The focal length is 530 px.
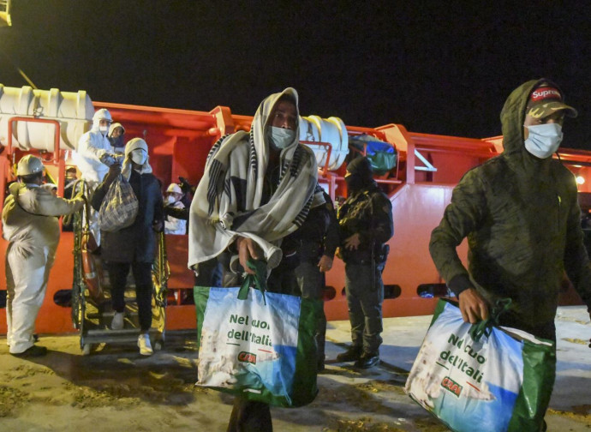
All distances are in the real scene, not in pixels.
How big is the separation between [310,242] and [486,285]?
212cm

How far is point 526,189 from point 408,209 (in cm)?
530

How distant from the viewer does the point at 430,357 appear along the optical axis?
2289mm

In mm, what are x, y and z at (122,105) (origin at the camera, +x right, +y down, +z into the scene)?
(-2235, -1425, 6871)

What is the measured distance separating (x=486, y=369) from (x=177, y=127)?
5907 millimetres

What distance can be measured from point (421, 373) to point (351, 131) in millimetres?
5982

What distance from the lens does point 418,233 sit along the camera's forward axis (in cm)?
777

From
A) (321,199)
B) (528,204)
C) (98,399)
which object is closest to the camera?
(528,204)

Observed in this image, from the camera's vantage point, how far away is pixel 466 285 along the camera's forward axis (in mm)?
2252

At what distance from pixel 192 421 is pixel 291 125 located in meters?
2.11

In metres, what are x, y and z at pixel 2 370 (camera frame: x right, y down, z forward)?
(-2.52, 1.33, 4.55)

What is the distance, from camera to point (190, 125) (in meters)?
7.18

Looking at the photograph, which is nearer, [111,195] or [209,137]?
[111,195]

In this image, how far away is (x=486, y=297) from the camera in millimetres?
2494

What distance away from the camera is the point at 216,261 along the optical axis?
15.6 feet

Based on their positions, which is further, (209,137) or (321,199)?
(209,137)

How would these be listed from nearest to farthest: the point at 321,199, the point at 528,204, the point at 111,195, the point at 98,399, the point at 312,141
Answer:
1. the point at 528,204
2. the point at 321,199
3. the point at 98,399
4. the point at 111,195
5. the point at 312,141

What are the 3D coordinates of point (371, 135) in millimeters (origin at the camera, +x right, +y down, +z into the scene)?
(1173, -1239, 8211)

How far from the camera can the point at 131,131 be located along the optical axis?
7.14 metres

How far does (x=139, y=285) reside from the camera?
5098 mm

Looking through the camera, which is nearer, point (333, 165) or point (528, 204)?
point (528, 204)

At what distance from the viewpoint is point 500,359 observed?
6.93ft

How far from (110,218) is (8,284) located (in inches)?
51.3
